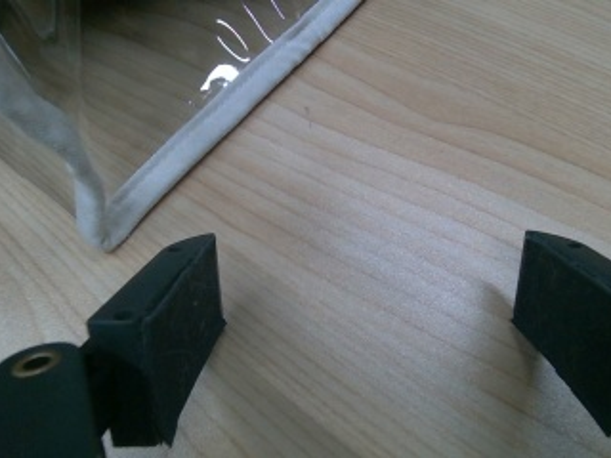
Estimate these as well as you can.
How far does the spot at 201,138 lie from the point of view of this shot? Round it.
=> 14 centimetres
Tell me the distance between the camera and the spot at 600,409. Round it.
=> 6 centimetres
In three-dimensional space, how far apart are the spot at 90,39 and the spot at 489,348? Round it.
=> 18 centimetres
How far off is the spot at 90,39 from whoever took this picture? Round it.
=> 17 centimetres
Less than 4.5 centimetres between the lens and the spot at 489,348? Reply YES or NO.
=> NO
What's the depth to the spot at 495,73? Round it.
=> 15 centimetres
